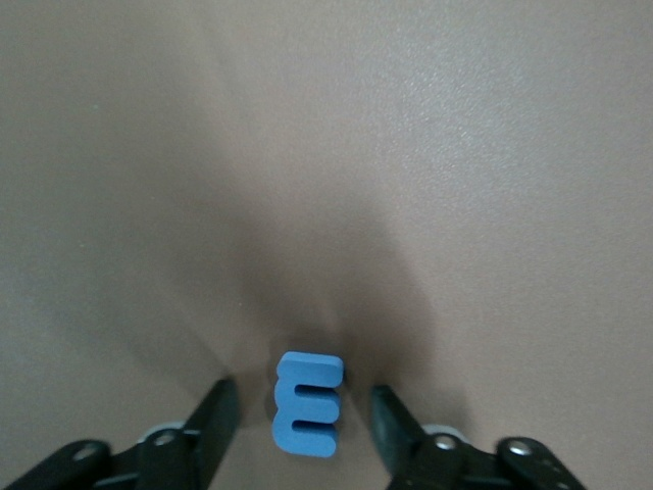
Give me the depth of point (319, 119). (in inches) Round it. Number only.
5
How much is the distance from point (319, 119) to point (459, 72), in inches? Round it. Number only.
2
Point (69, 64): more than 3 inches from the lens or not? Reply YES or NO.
YES
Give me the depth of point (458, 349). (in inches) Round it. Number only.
6
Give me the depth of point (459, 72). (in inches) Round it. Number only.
5
